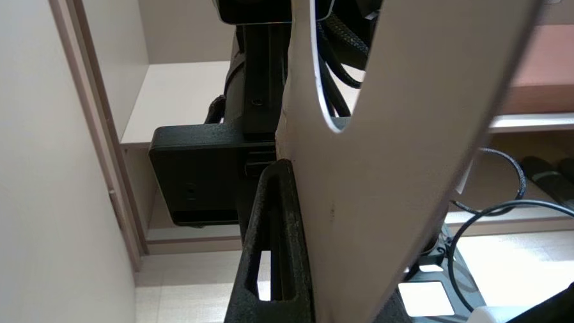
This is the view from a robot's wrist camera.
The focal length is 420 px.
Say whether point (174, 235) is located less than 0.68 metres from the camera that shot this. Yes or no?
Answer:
no
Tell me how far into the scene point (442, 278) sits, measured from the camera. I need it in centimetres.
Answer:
61.2 centimetres
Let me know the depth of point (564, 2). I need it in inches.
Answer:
57.5 inches
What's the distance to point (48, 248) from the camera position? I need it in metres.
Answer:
0.646 metres
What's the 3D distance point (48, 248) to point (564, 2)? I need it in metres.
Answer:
1.660 metres
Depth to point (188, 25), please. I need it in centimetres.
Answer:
140.1 centimetres
